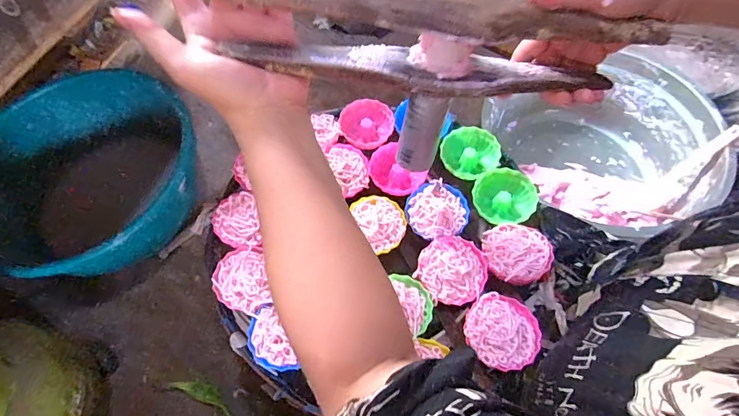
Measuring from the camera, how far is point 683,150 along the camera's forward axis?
0.805 meters

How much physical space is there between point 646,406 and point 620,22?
0.845 feet

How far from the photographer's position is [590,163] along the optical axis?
916mm

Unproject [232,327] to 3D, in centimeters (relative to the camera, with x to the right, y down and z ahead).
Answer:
(-12.7, 11.1, 39.6)

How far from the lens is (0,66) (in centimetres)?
47.7

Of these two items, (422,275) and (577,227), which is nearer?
(422,275)

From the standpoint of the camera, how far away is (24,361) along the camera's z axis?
60.2 centimetres

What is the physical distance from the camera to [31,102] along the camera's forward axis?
0.847 metres

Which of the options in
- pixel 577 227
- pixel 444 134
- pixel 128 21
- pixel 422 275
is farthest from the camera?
pixel 577 227

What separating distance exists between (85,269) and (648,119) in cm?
112.1

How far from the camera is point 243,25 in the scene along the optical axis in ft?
0.977

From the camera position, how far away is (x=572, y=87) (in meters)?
0.346

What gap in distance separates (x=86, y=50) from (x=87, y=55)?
1.7 centimetres

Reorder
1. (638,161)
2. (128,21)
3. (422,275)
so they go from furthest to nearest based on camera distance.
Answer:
(638,161) → (422,275) → (128,21)

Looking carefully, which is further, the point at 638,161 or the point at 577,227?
the point at 638,161

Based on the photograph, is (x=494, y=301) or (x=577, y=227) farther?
(x=577, y=227)

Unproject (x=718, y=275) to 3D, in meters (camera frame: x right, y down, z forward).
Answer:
(0.213, 0.041, 0.259)

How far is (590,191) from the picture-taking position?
2.684ft

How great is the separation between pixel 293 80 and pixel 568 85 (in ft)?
0.723

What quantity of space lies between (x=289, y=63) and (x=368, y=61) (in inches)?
2.23

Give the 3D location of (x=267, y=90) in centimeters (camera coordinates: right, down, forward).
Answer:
(-6.8, -7.8, 28.4)

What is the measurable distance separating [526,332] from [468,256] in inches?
3.18

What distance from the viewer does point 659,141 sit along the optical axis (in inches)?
33.85
